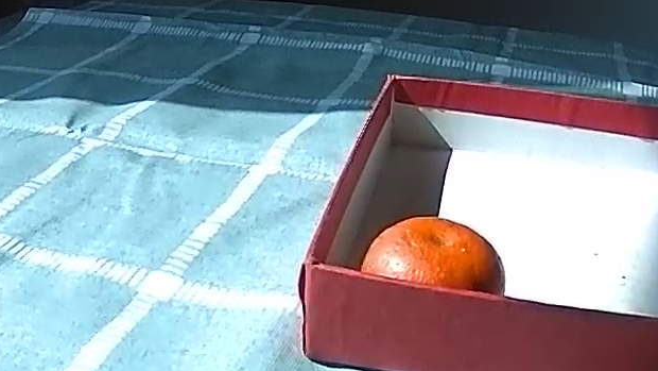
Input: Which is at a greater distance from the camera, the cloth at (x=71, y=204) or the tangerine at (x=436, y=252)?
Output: The cloth, it's more distant.
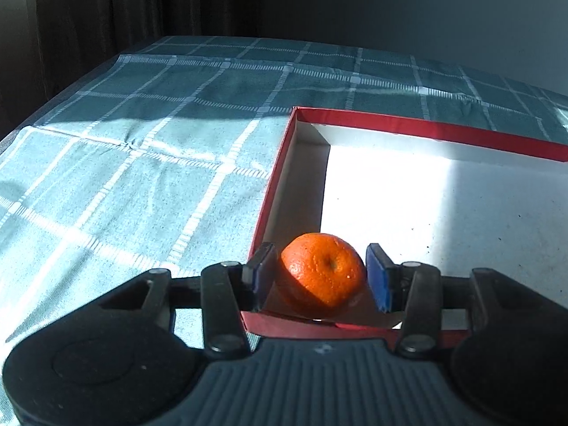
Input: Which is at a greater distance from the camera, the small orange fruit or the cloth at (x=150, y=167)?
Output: The cloth, it's more distant.
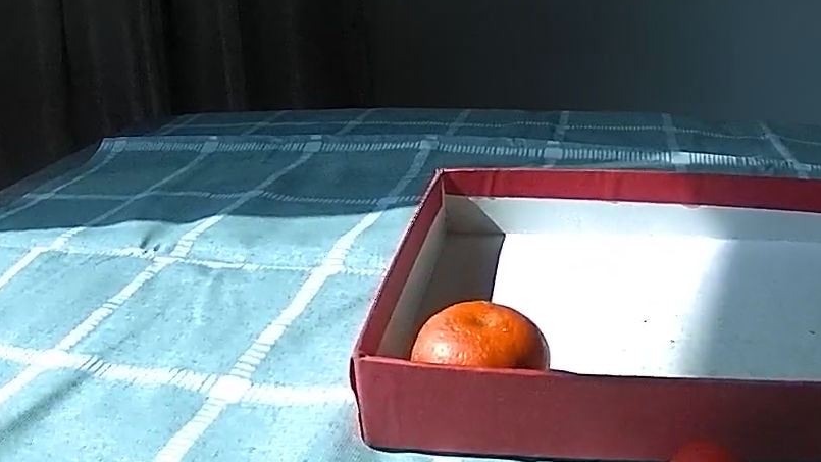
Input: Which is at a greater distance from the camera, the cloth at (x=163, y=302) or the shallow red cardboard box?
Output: The cloth, it's more distant.
